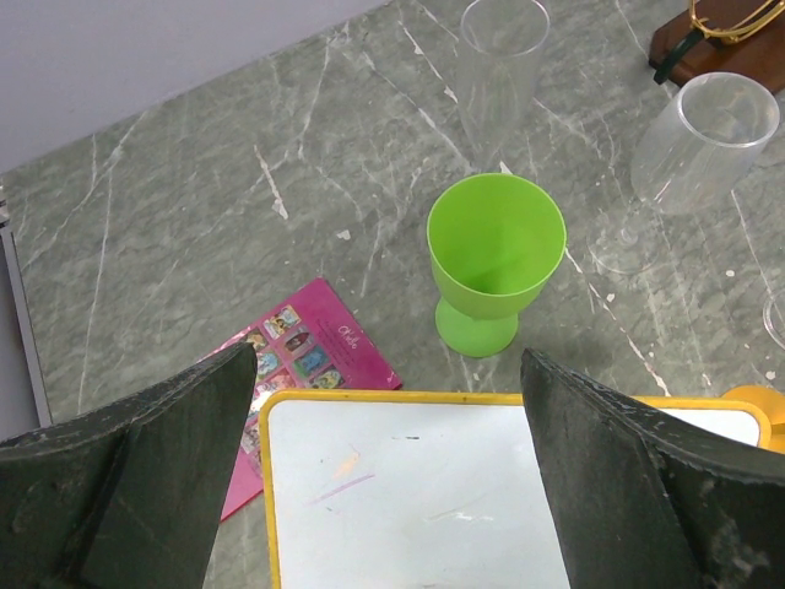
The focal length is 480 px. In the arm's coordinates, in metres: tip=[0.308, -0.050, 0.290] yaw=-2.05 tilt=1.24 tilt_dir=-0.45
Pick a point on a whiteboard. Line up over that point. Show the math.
Whiteboard: at (394, 496)
Going straight down, the gripper lands at: (418, 419)
Offset right in the image ≈ -0.018 m
Offset up in the image ≈ -0.043 m
Image right, in the arm's axes = (cos(yaw), sin(yaw)) = (cos(-2.05), sin(-2.05)) = (-0.461, -0.887)
Image up, in the arm's axes = (-sin(yaw), cos(yaw)) = (0.887, -0.461)
Move = offset right * image right + offset up * image up = -0.018 * (-0.461, -0.887) + (-0.043) * (0.887, -0.461) = (-0.030, 0.036) m
Target = tip + move = (0.308, -0.050) + (-0.030, 0.036) = (0.278, -0.014) m
Distance to move = sqrt((-0.030)^2 + 0.036^2) = 0.047 m
Lined up to begin with (within 0.02 m)? 0.047 >= 0.02, so no
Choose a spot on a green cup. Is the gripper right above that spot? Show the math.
Green cup: at (497, 232)
Going straight down, the gripper lands at: (418, 419)
Offset right in the image ≈ 0.057 m
Offset up in the image ≈ 0.136 m
Image right, in the arm's axes = (cos(yaw), sin(yaw)) = (cos(-2.05), sin(-2.05)) = (-0.461, -0.887)
Image up, in the arm's axes = (-sin(yaw), cos(yaw)) = (0.887, -0.461)
Move = offset right * image right + offset up * image up = 0.057 * (-0.461, -0.887) + 0.136 * (0.887, -0.461) = (0.094, -0.113) m
Target = tip + move = (0.308, -0.050) + (0.094, -0.113) = (0.402, -0.163) m
Distance to move = sqrt(0.094^2 + (-0.113)^2) = 0.147 m
Lined up (within 0.02 m)? 0.147 >= 0.02, so no
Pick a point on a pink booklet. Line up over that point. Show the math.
Pink booklet: at (309, 342)
Going straight down, the gripper lands at: (418, 419)
Offset right in the image ≈ -0.106 m
Offset up in the image ≈ 0.085 m
Image right, in the arm's axes = (cos(yaw), sin(yaw)) = (cos(-2.05), sin(-2.05)) = (-0.461, -0.887)
Image up, in the arm's axes = (-sin(yaw), cos(yaw)) = (0.887, -0.461)
Move = offset right * image right + offset up * image up = -0.106 * (-0.461, -0.887) + 0.085 * (0.887, -0.461) = (0.124, 0.055) m
Target = tip + move = (0.308, -0.050) + (0.124, 0.055) = (0.432, 0.005) m
Distance to move = sqrt(0.124^2 + 0.055^2) = 0.136 m
Lined up to begin with (within 0.02 m)? 0.136 >= 0.02, so no
